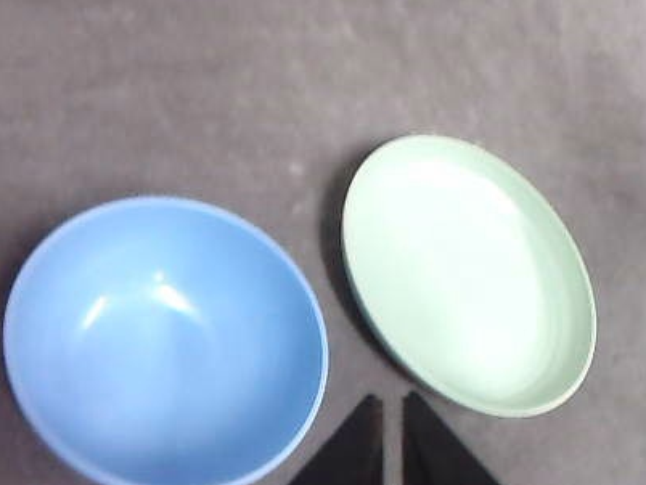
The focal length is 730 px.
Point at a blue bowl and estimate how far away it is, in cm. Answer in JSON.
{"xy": [166, 352], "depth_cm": 36.2}
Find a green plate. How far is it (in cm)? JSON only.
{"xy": [466, 270], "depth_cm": 49.5}
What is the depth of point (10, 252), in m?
0.350
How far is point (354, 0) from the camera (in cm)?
58.2
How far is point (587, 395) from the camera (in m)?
0.505
